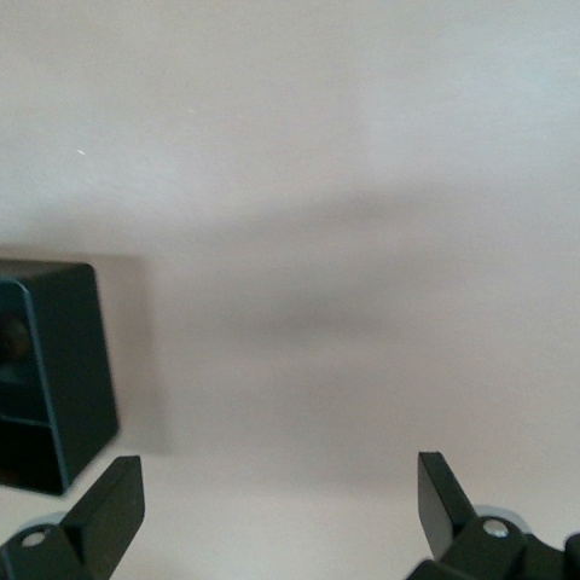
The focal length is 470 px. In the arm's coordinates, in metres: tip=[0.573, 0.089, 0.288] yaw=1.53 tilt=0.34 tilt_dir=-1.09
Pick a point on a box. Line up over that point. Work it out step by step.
Box: pixel (45, 364)
Spot straight below the gripper: (388, 271)
Offset right in the image ≈ -0.312 m
Offset up in the image ≈ -0.086 m
Image right, in the arm's axes = (cos(yaw), sin(yaw)) = (cos(1.53), sin(1.53)) = (0.041, 0.999)
Image up, in the arm's axes = (-sin(yaw), cos(yaw)) = (-0.999, 0.041)
Move = offset right * image right + offset up * image up = -0.312 * (0.041, 0.999) + (-0.086) * (-0.999, 0.041) = (0.073, -0.315) m
Goal = tip + move = (0.573, 0.089) + (0.073, -0.315) = (0.646, -0.226) m
Length of the move = sqrt(0.073^2 + (-0.315)^2) = 0.323 m
Already lined up (within 0.02 m)? 0.323 >= 0.02, so no
